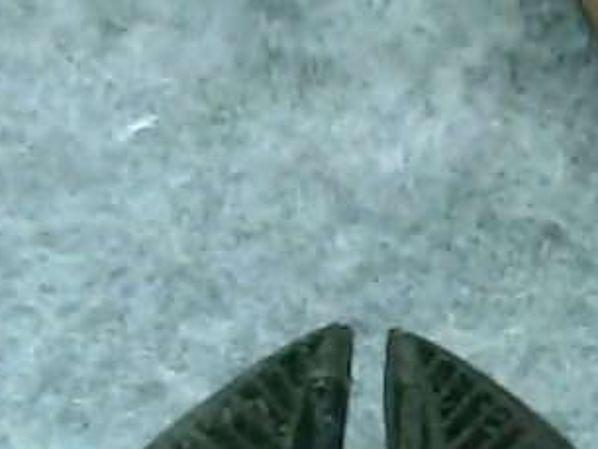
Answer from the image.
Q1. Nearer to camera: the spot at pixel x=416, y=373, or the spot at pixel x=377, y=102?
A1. The spot at pixel x=416, y=373.

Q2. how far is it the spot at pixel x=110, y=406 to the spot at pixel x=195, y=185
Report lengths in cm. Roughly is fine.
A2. Approx. 4 cm.

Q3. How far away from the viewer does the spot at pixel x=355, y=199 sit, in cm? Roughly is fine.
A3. Approx. 14 cm.

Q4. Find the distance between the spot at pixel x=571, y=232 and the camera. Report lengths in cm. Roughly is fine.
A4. Approx. 13 cm.

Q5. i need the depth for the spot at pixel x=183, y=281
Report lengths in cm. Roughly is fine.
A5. Approx. 15 cm.

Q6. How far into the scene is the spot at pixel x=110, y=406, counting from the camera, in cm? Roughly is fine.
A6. Approx. 15 cm.

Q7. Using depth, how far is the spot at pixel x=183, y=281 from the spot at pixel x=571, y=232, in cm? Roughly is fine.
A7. Approx. 6 cm.

